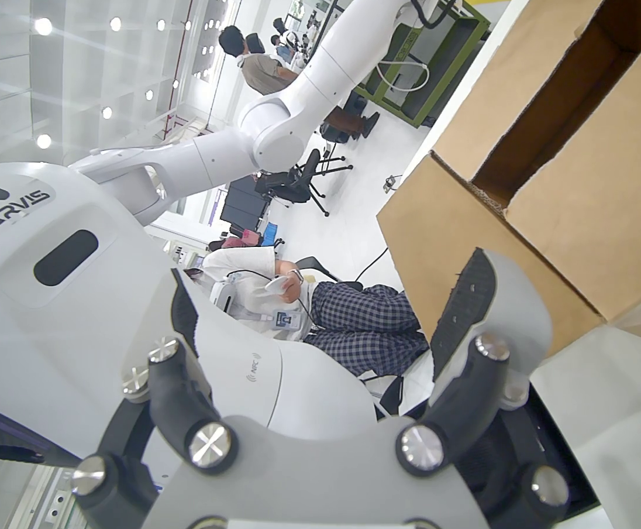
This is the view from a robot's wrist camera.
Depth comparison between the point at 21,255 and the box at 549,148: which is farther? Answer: the box at 549,148
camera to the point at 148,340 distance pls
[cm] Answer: 8.8cm
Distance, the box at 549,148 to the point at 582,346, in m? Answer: 0.275m
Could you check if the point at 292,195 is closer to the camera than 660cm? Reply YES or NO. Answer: YES
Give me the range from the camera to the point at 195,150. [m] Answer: 0.472m
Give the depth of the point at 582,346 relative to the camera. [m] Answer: 0.286m
